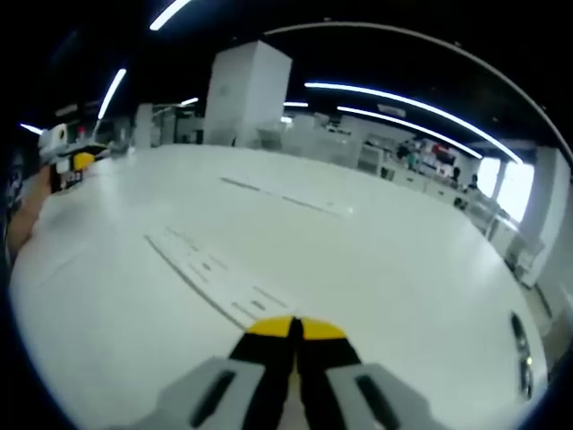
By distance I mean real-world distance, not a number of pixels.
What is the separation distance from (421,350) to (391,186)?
2.227ft

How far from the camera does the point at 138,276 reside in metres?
0.12

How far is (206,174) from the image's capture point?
436 mm

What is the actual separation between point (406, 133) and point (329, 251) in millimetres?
5556

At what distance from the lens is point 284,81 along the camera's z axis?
304.8 centimetres

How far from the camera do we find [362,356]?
9.5cm

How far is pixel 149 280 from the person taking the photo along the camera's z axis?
0.12m

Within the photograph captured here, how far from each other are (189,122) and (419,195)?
5244 millimetres

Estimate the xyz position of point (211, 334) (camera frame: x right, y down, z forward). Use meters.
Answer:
(-0.052, 0.068, 0.098)

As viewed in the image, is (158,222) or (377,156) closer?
(158,222)

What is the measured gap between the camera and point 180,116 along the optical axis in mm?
3917

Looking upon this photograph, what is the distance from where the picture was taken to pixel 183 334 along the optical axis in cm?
9.1

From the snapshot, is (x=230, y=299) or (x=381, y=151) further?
(x=381, y=151)

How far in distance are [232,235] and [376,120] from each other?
5651 millimetres

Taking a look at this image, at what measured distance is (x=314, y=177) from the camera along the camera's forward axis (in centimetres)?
52.6

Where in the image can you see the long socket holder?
(210, 273)

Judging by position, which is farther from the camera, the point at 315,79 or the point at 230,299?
the point at 315,79

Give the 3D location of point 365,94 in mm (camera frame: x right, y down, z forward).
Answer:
(2012, -3694, 3976)
